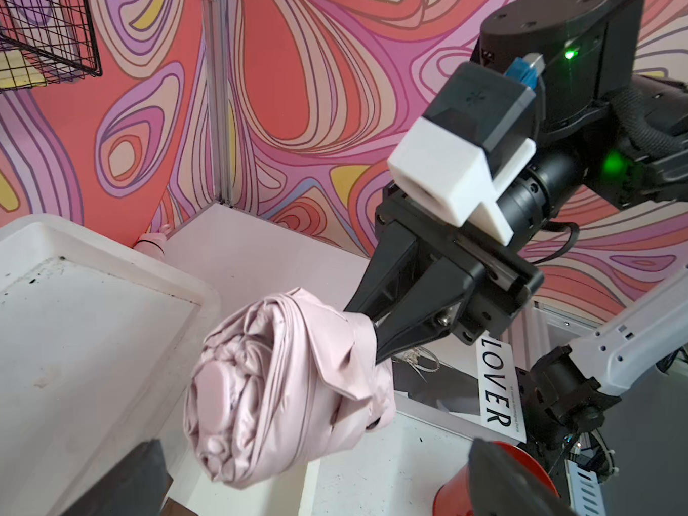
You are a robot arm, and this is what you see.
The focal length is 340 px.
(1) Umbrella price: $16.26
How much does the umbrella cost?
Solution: $16.26
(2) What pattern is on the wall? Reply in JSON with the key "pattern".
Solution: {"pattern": "psychedelic swirls"}
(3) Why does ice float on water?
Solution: Ice floats because it is less dense than liquid water.
(4) How far do the arm's fingertips sit from the spot @ (274, 385)? [centimeters] A rough figure will do. Just the number.
Solution: 4
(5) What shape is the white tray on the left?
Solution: rectangular with rounded corners
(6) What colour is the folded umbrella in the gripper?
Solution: It is pale pink.
